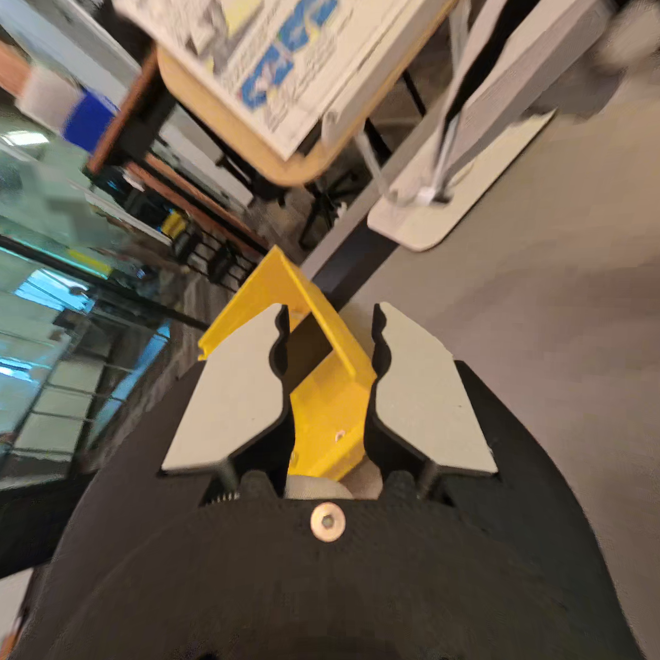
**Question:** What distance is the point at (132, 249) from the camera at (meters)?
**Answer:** 3.95

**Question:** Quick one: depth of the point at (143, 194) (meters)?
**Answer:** 3.99

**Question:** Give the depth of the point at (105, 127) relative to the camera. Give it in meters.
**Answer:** 1.11

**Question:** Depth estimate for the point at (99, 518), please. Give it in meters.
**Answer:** 0.05

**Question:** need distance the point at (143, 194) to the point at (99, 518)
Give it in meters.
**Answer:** 5.14

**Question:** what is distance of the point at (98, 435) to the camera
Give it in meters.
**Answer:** 3.97

